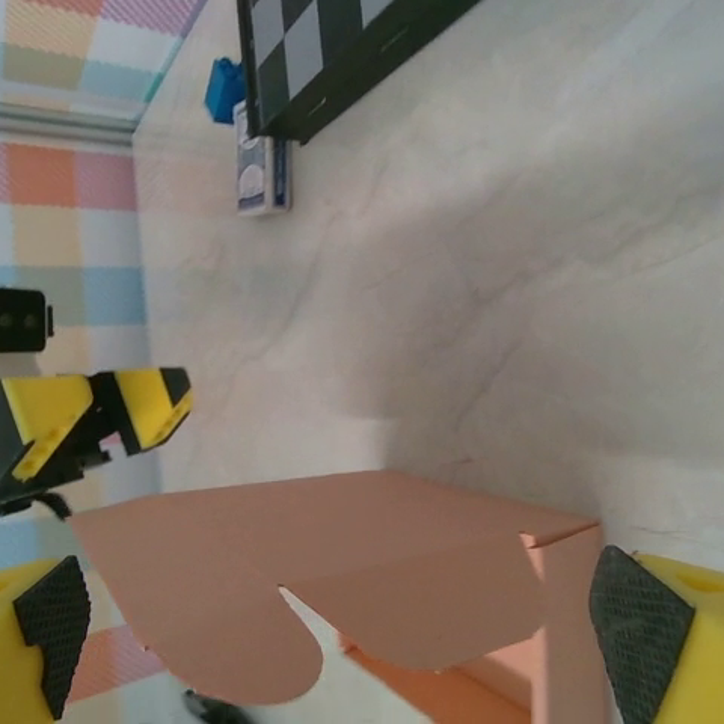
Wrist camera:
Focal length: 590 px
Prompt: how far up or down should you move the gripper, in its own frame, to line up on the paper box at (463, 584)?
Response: 7.4 cm down

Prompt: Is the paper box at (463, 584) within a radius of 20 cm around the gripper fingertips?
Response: yes

